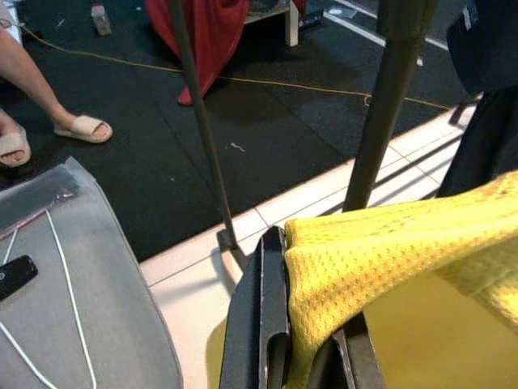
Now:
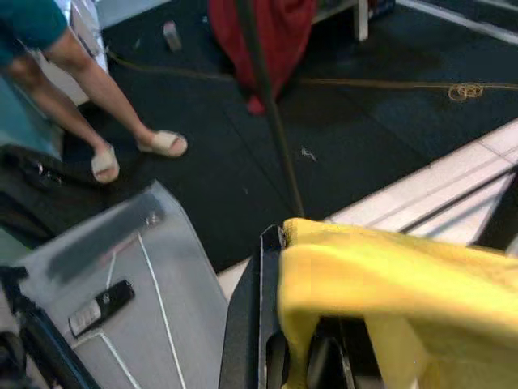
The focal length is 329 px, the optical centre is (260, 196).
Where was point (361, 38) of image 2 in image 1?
[292, 44]
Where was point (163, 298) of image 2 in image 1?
[70, 274]
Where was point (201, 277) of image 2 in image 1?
[115, 253]
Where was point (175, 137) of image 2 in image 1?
[99, 122]
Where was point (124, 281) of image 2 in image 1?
[25, 257]
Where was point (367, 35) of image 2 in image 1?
[297, 42]
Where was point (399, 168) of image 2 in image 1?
[319, 163]
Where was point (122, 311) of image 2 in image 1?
[21, 288]
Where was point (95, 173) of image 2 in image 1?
[1, 154]
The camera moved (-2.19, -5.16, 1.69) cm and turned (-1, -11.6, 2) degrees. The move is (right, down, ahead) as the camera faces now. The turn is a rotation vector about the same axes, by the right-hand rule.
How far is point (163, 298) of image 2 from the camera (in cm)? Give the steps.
Same point in image 1: (70, 274)
Lens distortion: small
Without the rotation = (70, 274) rotated by (1, 11.6, -2) degrees = (153, 266)
Shift in y = 266 - 298 = -32 px
Pixels from centre = 266 - 196 = 70 px
Depth = (focal length * move down - pixels from centre * move ahead) / shift = (329 * (-5.16) - 70 * 1.69) / (-32) = (-1697.64 - 118.3) / (-32) = -1815.94 / (-32) = 56.7 cm
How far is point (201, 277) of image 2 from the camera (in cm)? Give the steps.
Same point in image 1: (115, 253)
Lens distortion: small
Without the rotation = (115, 253) rotated by (1, 11.6, -2) degrees = (191, 247)
Shift in y = 247 - 277 = -30 px
Pixels from centre = 247 - 196 = 51 px
Depth = (focal length * move down - pixels from centre * move ahead) / shift = (329 * (-5.16) - 51 * 1.69) / (-30) = (-1697.64 - 86.19) / (-30) = -1783.83 / (-30) = 59.5 cm
